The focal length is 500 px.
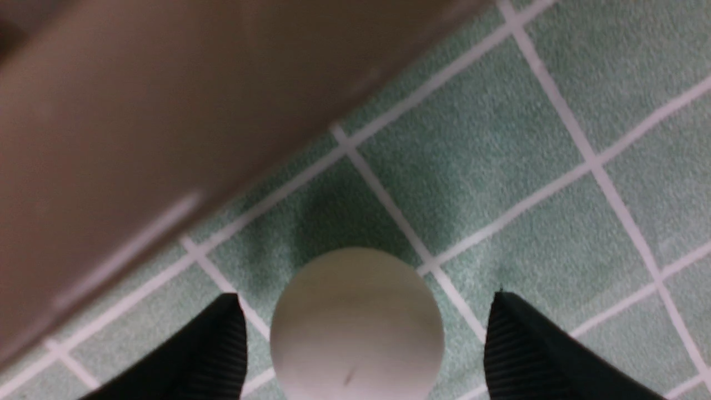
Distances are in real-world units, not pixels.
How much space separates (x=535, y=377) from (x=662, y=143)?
2.91 inches

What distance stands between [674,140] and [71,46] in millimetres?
143

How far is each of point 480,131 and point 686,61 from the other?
52 millimetres

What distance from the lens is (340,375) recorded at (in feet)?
0.323

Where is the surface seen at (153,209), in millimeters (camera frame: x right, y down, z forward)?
(-49, 1, 120)

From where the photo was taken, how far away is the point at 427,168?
4.94 inches

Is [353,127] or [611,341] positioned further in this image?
[611,341]

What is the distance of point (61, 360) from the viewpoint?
13.6cm

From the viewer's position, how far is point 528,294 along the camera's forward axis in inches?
5.40

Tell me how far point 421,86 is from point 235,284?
0.228ft

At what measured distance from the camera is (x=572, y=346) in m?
0.091

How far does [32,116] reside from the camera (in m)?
0.110

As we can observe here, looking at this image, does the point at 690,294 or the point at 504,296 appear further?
the point at 690,294

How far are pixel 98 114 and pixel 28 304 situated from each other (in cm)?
5.5

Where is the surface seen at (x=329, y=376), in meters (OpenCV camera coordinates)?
(-0.006, 0.033, 0.099)

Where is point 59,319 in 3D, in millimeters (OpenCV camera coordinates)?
(-77, 29, 131)

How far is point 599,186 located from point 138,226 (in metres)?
0.116

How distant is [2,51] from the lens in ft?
0.366

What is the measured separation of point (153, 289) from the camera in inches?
5.18

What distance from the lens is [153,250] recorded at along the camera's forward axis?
124mm
